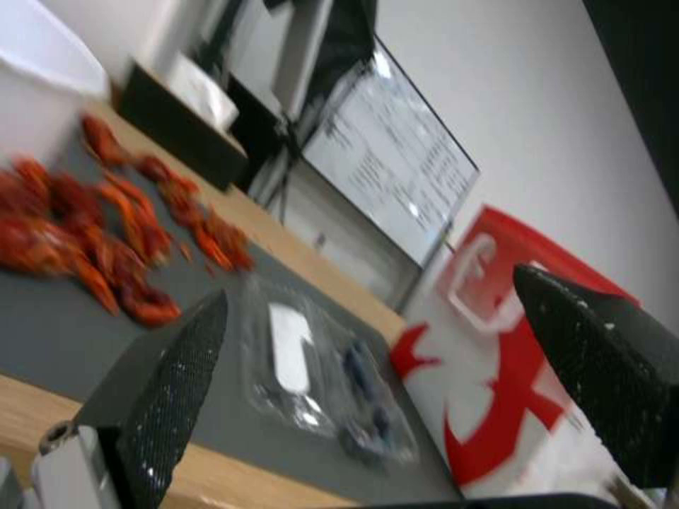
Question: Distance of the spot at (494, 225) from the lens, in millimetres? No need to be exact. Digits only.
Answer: 570

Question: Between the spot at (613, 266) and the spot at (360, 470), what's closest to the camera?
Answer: spot at (360, 470)

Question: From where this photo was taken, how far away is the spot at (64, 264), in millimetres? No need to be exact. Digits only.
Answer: 253

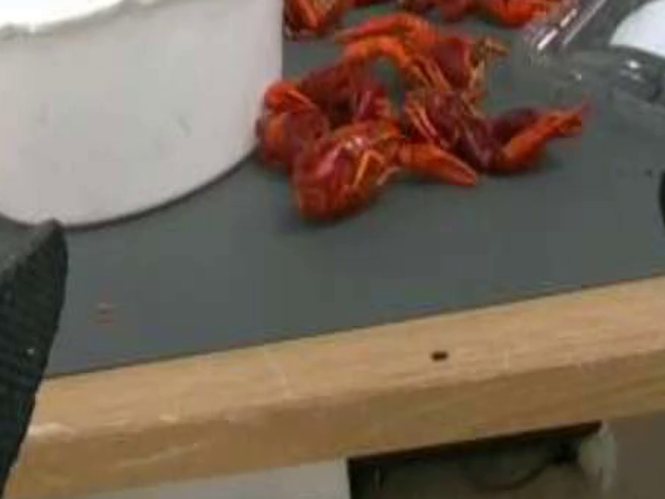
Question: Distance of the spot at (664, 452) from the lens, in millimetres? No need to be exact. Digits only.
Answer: 1266

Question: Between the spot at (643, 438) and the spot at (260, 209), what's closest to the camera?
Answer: spot at (260, 209)

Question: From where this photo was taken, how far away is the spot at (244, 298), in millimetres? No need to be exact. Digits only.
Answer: 307

